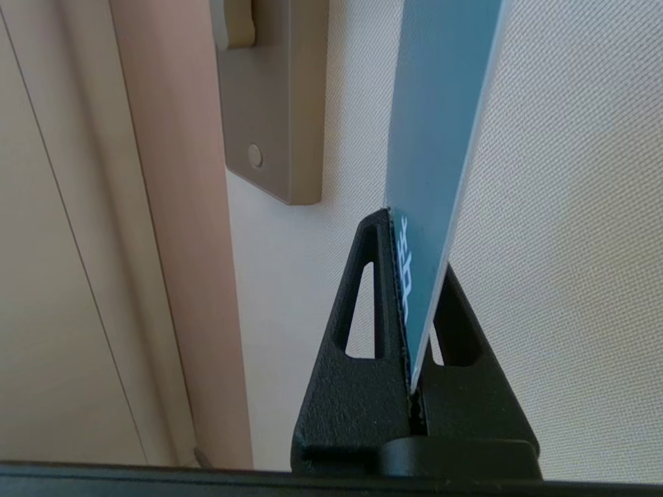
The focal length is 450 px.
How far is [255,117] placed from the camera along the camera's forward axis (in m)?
0.253

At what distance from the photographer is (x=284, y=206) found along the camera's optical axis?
29.9 cm

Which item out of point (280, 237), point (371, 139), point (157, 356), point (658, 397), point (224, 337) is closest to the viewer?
point (658, 397)

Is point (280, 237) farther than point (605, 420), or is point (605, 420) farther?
point (280, 237)

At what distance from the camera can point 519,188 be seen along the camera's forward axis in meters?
0.167

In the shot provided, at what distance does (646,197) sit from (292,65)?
0.529 ft

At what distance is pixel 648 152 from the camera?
0.131 metres

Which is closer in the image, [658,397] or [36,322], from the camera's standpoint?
[658,397]

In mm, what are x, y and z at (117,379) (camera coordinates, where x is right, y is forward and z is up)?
(-339, 716, -209)

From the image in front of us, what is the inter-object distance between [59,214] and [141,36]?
238 mm

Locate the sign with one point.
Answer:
(438,138)

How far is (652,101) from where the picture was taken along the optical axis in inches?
4.97

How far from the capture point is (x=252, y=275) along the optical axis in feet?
1.219

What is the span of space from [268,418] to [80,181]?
0.376 meters

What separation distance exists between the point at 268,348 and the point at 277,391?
0.154 ft

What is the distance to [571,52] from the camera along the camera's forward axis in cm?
13.9

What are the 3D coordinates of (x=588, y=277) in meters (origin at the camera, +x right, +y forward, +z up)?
(0.094, 0.158, -0.011)

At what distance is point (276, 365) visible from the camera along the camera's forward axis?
39.5 cm
